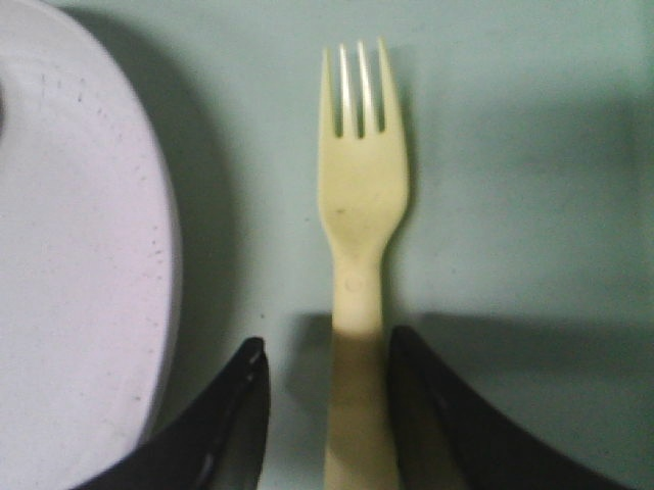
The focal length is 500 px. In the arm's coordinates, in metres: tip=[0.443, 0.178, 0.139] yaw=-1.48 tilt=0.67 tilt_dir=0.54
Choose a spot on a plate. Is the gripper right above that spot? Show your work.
Plate: pixel (89, 264)
Going straight down, the gripper lands at: (344, 370)
Offset right in the image ≈ -0.082 m
Offset up in the image ≈ 0.033 m
Image right, in the arm's axes = (cos(yaw), sin(yaw)) = (cos(-1.48), sin(-1.48)) = (0.091, -0.996)
Image up, in the arm's axes = (-sin(yaw), cos(yaw)) = (0.996, 0.091)
Move = offset right · image right + offset up · image up = -0.082 · (0.091, -0.996) + 0.033 · (0.996, 0.091) = (0.025, 0.085) m
Target = tip + move = (0.443, 0.178) + (0.025, 0.085) = (0.468, 0.263) m
Distance to move = √(0.025² + 0.085²) = 0.089 m
Lined up (within 0.02 m)? 0.089 ≥ 0.02, so no
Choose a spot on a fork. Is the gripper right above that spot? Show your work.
Fork: pixel (362, 158)
Going straight down, the gripper lands at: (344, 370)
Offset right in the image ≈ 0.006 m
Offset up in the image ≈ 0.055 m
Image right, in the arm's axes = (cos(yaw), sin(yaw)) = (cos(-1.48), sin(-1.48)) = (0.091, -0.996)
Image up, in the arm's axes = (-sin(yaw), cos(yaw)) = (0.996, 0.091)
Move = offset right · image right + offset up · image up = 0.006 · (0.091, -0.996) + 0.055 · (0.996, 0.091) = (0.055, -0.001) m
Target = tip + move = (0.443, 0.178) + (0.055, -0.001) = (0.498, 0.177) m
Distance to move = √(0.055² + (-0.001)²) = 0.055 m
Lined up (within 0.02 m)? 0.055 ≥ 0.02, so no
